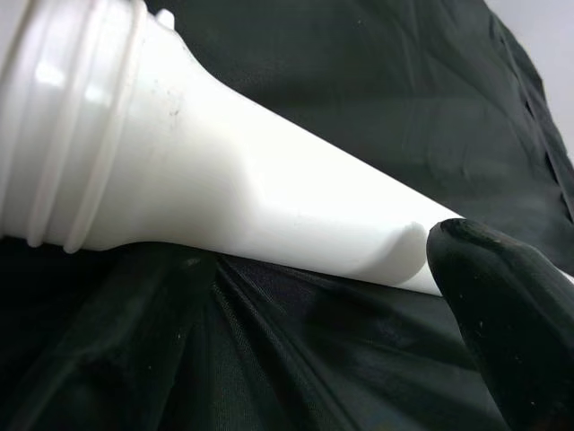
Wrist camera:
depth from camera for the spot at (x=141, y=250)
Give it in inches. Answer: 2.8
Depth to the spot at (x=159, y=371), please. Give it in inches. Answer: 2.5
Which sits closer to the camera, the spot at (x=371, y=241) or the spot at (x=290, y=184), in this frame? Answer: spot at (x=290, y=184)
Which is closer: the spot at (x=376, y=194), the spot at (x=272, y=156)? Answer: spot at (x=272, y=156)
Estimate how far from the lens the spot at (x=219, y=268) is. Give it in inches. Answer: 4.0
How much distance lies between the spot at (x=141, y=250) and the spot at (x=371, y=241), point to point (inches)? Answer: 2.3
